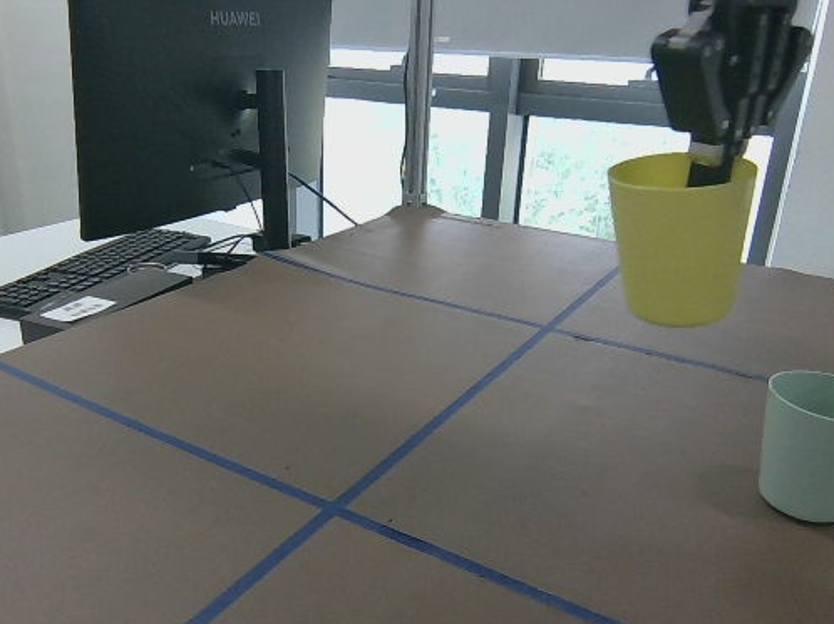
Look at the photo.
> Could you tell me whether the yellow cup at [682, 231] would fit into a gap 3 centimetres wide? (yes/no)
no
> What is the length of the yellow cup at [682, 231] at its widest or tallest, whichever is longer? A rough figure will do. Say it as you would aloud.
ten centimetres
